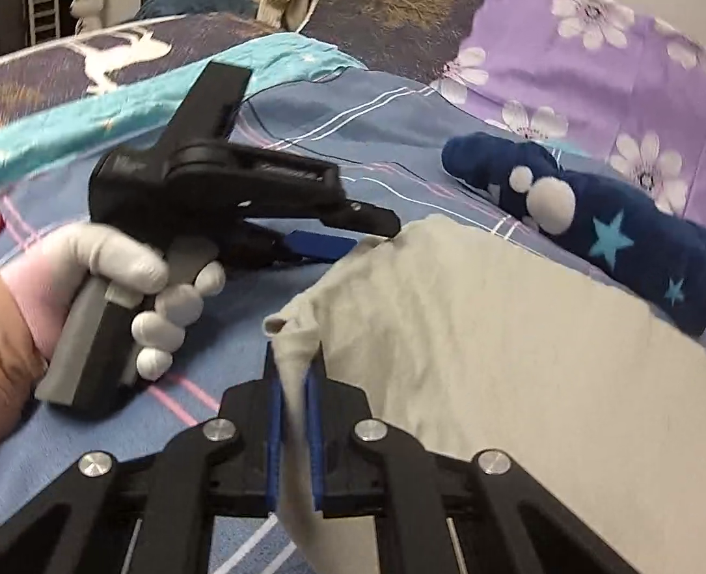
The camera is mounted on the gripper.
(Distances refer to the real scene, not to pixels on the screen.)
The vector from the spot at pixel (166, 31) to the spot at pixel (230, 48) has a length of 16.7 cm.
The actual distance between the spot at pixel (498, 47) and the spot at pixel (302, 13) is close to 63.9 cm.
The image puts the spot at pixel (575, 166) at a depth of 64.8 cm.
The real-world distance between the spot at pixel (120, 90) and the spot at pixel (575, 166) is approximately 78.2 cm.
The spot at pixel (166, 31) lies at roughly 61.4 cm from the camera.
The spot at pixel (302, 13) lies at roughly 106.3 cm from the camera.
